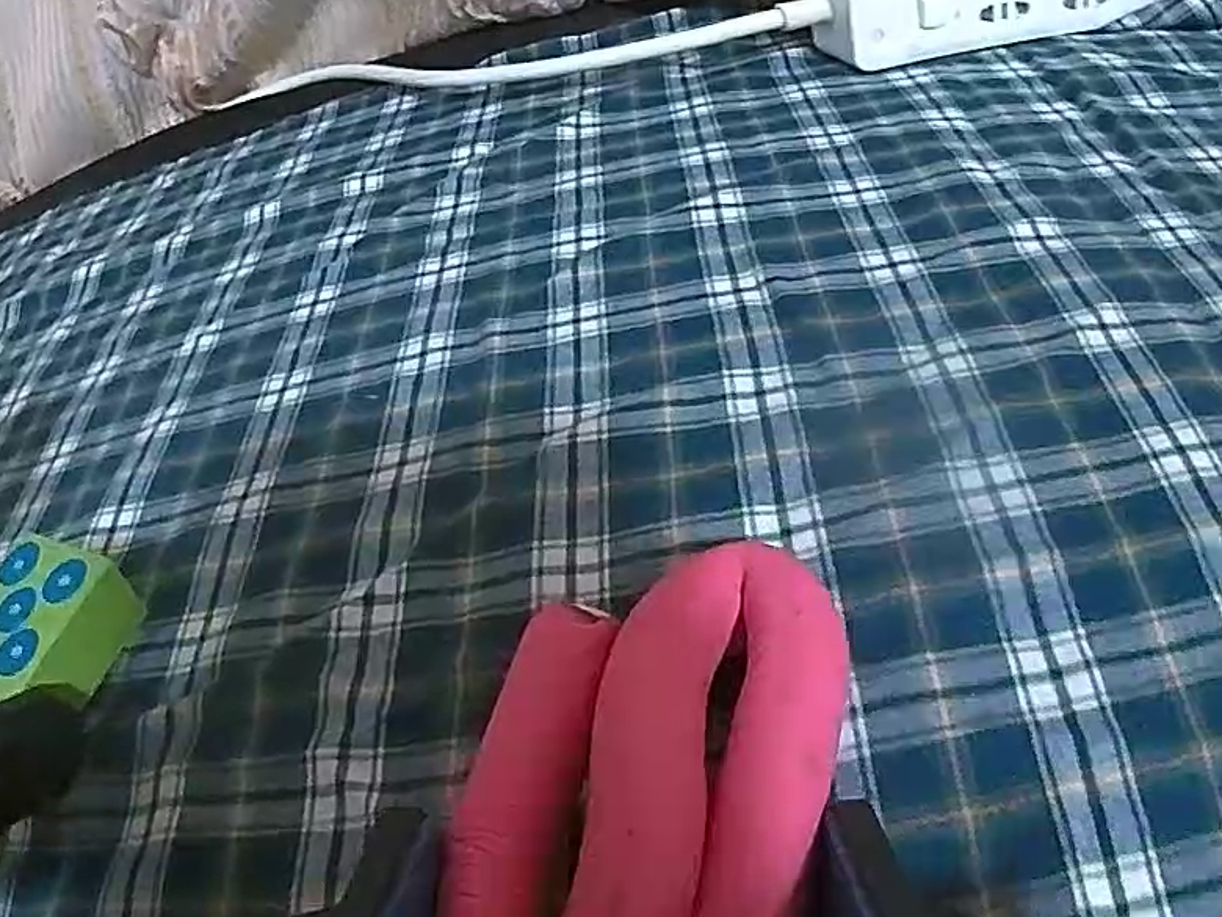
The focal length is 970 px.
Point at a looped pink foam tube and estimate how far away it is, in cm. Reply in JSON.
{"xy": [686, 894], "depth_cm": 10.7}
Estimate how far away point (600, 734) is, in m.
0.120
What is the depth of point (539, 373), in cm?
21.0
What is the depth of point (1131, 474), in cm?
15.9
